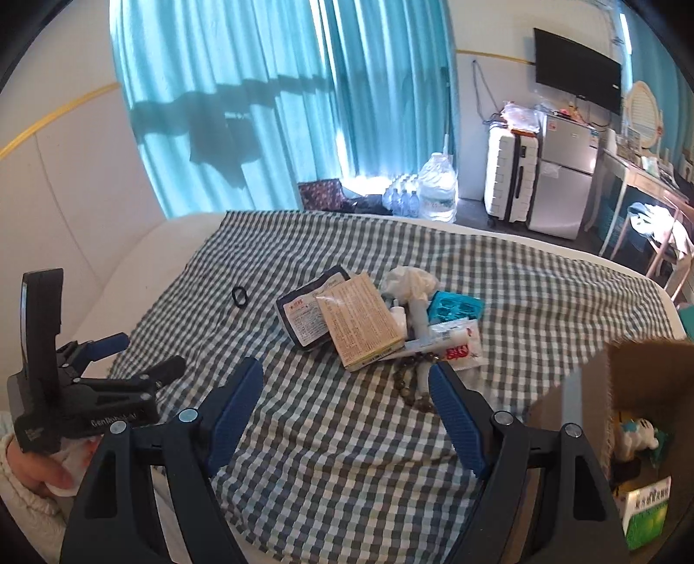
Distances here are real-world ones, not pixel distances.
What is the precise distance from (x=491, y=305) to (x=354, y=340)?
0.21 m

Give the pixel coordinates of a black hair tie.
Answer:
(240, 296)

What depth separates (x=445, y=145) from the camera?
167.6 cm

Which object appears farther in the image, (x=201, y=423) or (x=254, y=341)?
(x=254, y=341)

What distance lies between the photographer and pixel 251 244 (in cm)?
55.4

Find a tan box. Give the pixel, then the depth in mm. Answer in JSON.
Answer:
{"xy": [362, 317], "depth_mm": 310}

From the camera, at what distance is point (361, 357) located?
285mm

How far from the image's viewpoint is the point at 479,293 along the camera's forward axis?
372 mm

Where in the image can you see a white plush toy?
(638, 434)

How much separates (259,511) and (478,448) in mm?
274

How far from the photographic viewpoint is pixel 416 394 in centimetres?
29.5

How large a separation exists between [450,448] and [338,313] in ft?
0.67

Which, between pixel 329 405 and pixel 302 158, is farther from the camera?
pixel 302 158

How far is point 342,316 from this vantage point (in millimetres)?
317

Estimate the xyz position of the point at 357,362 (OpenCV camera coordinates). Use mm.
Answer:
(12, 78, 287)

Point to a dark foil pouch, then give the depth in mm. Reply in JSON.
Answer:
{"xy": [306, 315], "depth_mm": 361}

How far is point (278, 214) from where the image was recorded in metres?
0.58

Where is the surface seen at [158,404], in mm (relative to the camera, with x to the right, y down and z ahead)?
(-285, 172, 305)

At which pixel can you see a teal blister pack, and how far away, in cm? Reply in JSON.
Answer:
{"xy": [456, 308], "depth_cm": 33.0}

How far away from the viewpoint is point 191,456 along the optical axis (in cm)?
5.3

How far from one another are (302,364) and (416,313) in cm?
16.7

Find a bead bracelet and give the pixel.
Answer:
(410,382)

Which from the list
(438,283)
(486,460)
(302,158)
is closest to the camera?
(486,460)
